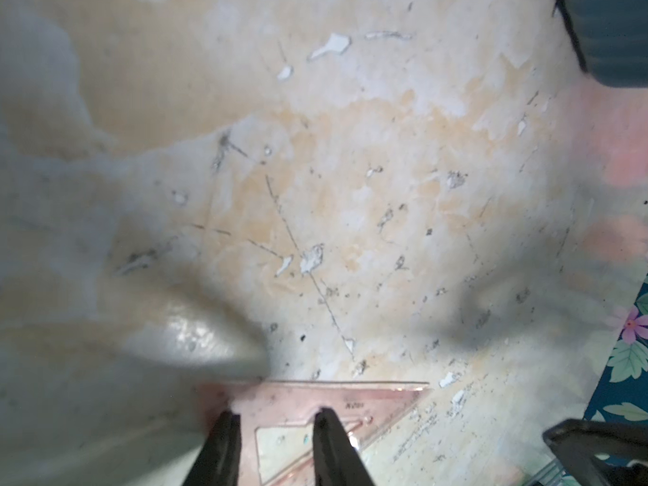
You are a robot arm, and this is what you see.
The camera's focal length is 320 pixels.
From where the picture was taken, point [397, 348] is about 15.0 centimeters away.
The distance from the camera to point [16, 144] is 4.9 centimeters.
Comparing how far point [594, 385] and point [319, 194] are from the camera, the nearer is point [319, 194].
